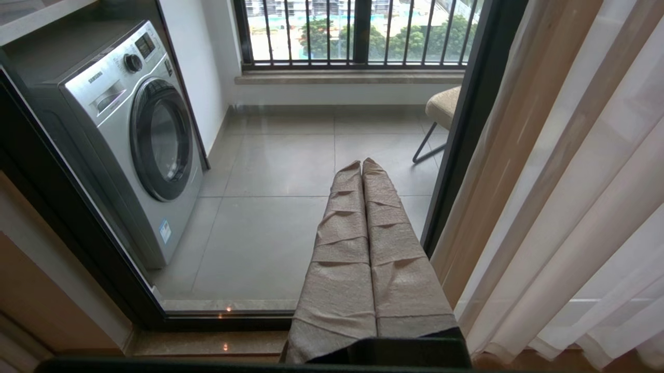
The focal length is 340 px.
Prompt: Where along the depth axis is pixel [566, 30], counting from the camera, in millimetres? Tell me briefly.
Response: Pixel [566, 30] sits 306 mm from the camera.

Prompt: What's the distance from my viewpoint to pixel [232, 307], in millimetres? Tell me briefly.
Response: Relative to the camera, pixel [232, 307] sits at a depth of 1088 mm.

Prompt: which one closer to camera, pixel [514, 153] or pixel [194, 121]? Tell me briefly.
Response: Weighing pixel [514, 153] against pixel [194, 121] for camera distance, the nearer is pixel [514, 153].

